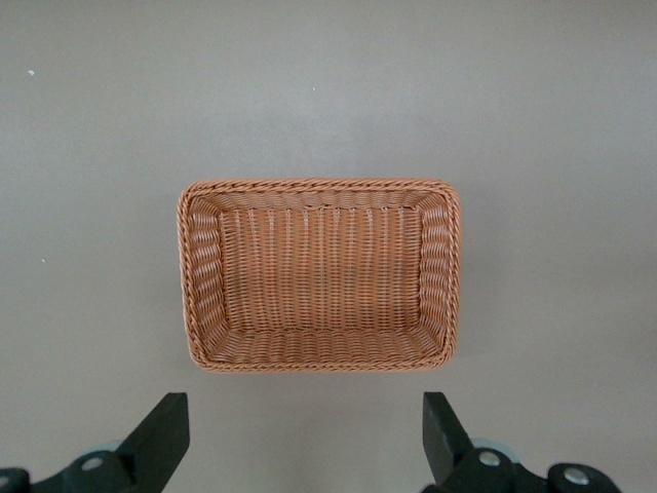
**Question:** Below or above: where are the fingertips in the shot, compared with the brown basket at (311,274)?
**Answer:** below

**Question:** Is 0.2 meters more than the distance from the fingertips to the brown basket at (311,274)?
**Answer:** no

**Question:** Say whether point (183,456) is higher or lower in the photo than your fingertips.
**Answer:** lower

